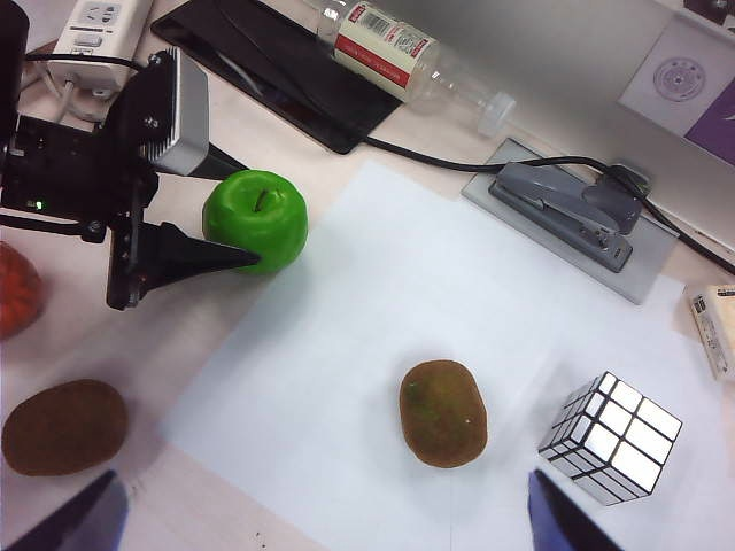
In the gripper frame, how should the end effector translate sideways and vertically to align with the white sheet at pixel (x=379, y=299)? right: 0.3 in; down: 6.4 in
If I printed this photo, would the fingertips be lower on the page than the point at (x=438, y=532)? no
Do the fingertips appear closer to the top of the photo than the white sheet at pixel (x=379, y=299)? no
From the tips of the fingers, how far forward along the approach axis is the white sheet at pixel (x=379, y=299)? 11.7 in
